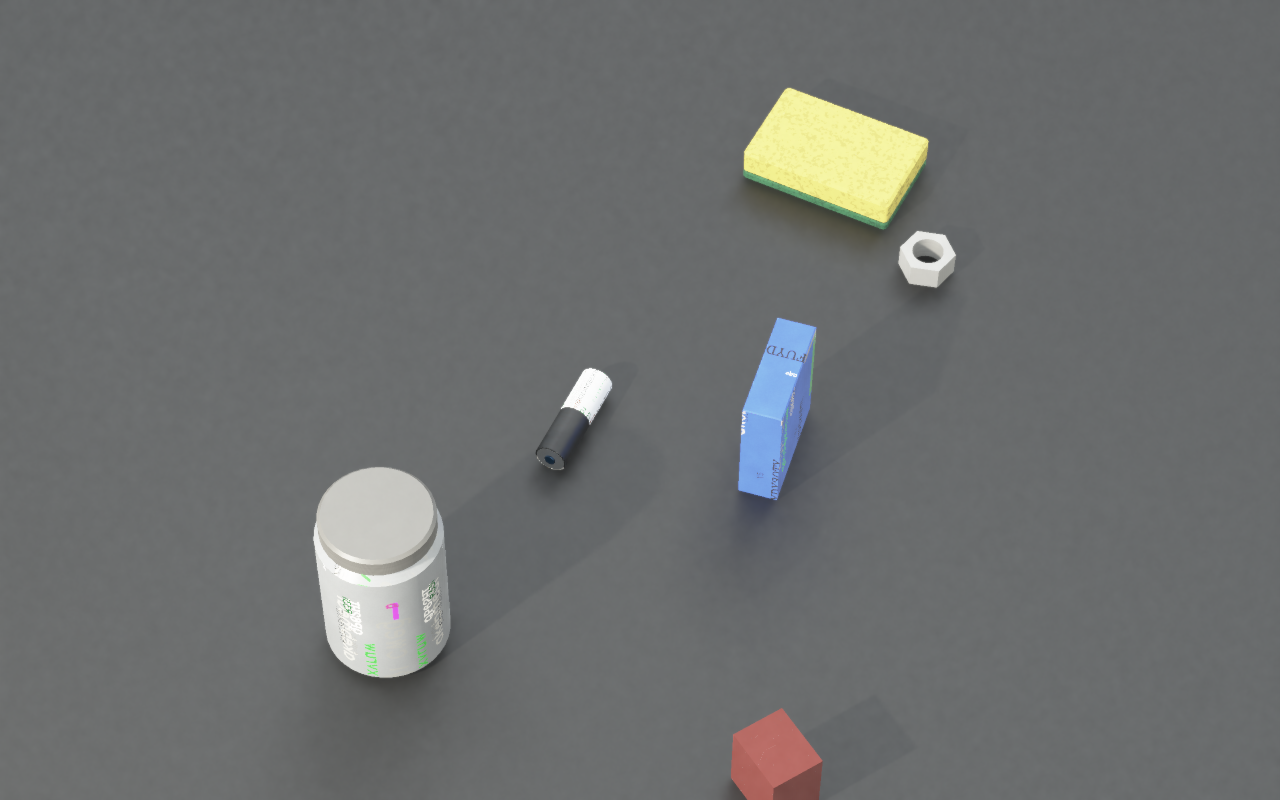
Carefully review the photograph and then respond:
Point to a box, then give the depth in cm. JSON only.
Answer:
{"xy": [776, 408], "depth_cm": 186.6}

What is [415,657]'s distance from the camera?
182.9 centimetres

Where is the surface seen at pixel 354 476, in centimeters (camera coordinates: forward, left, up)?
(178.5, 16.6, -4.4)

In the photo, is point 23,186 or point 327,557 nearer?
point 327,557

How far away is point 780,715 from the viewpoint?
5.820ft

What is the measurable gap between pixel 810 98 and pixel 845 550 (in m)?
0.360

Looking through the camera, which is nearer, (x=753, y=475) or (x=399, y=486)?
(x=399, y=486)

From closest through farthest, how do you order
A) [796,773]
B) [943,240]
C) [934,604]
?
[796,773]
[934,604]
[943,240]

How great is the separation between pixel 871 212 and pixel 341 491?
46.5cm

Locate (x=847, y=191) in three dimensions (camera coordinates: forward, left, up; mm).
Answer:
(2053, -139, 139)

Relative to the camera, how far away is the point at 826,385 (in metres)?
1.983

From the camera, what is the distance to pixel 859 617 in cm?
187.3

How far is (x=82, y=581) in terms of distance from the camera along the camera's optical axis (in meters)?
1.886

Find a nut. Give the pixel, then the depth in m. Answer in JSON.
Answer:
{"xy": [927, 248], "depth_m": 2.045}

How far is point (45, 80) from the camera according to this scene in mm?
2144

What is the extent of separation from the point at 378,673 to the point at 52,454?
27.4cm

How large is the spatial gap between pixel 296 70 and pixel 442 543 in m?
0.500

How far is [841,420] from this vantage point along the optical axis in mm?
1966

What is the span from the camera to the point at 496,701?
1.835 metres
